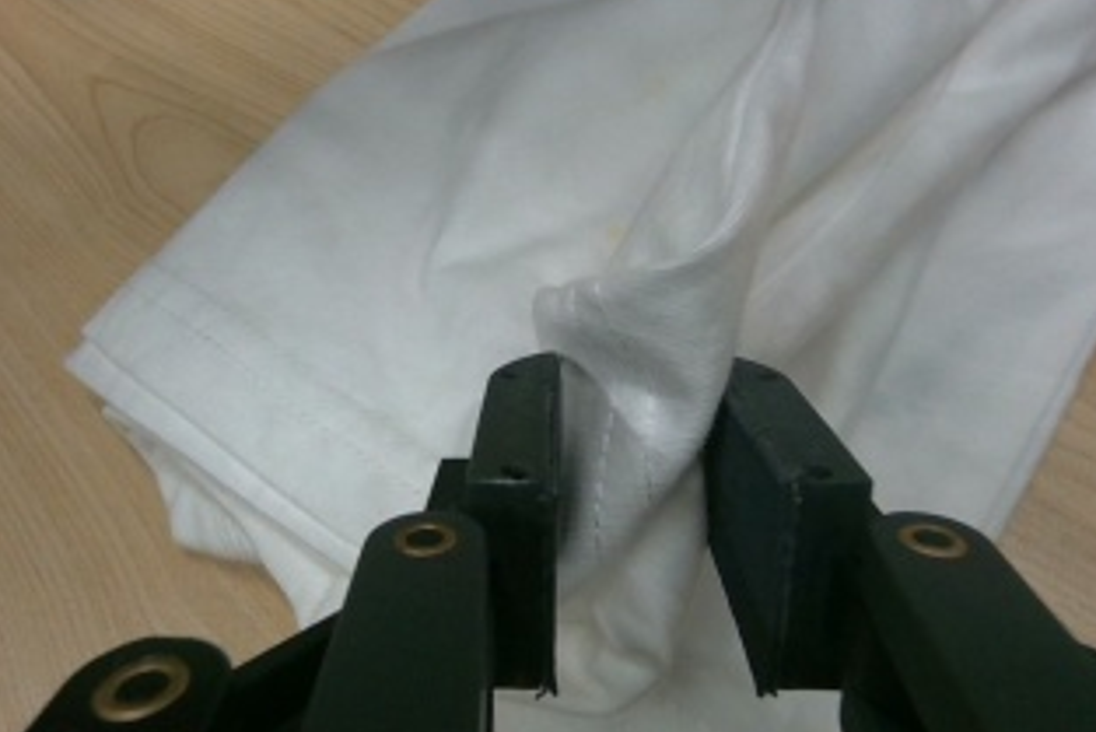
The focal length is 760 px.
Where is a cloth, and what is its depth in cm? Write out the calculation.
Position in the image: (519, 218)
Opposite edges: (387, 47), (1045, 440)
Apparent size = sqrt((1045 - 387)^2 + (440 - 47)^2) = 766 px
Physical size ≈ 17.6 cm
Distance = focal length * physical size / apparent size = 760 * 17.6 / 766 = 17.5 cm
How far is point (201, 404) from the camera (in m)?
0.157
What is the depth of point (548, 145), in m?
0.170
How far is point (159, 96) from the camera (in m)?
0.217
